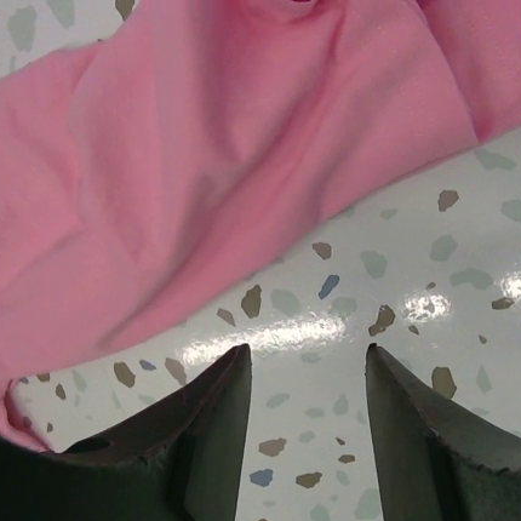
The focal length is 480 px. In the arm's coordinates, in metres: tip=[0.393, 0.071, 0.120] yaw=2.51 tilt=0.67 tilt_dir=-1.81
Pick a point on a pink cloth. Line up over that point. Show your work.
Pink cloth: pixel (106, 187)
Spot straight below the gripper: (367, 280)
Offset right in the picture ≈ -0.121 m
Offset up in the picture ≈ 0.047 m
Picture right, in the arm's axes = (cos(yaw), sin(yaw)) = (cos(2.51), sin(2.51)) = (-0.807, 0.590)
Picture up, in the arm's axes = (-sin(yaw), cos(yaw)) = (-0.590, -0.807)
Move = offset right * picture right + offset up * picture up = -0.121 * (-0.807, 0.590) + 0.047 * (-0.590, -0.807) = (0.070, -0.109) m
Goal = tip + move = (0.393, 0.071) + (0.070, -0.109) = (0.463, -0.038) m
Distance to move = sqrt(0.070^2 + (-0.109)^2) = 0.130 m
Already lined up (within 0.02 m)? 0.130 >= 0.02, so no
